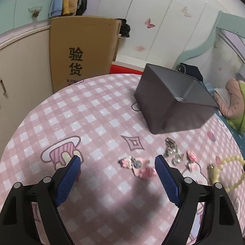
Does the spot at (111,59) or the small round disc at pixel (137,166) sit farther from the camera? spot at (111,59)
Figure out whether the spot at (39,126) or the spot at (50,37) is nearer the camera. spot at (39,126)
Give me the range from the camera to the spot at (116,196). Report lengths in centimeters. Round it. 10
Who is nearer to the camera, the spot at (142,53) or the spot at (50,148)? spot at (50,148)
